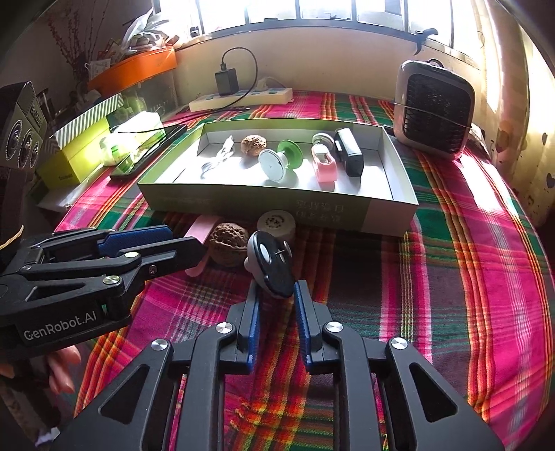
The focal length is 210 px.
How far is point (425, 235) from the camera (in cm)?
15.1
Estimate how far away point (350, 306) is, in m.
0.124
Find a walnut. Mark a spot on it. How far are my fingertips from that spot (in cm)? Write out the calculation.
Where the fingertips would meet: at (277, 291), depth ≈ 12.9 cm
Walnut: at (253, 144), depth ≈ 22.9 cm
Ahead = object depth - fingertip depth = 22.9 - 12.9 = 10.0 cm
Right of the fingertips ≈ -2.7 cm
Down from the fingertips ≈ -13.7 cm
Straight-line distance = √(ahead² + right² + down²) = √(10.0² + (-2.7)² + (-13.7)²) = 17.2 cm
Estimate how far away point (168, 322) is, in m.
0.124
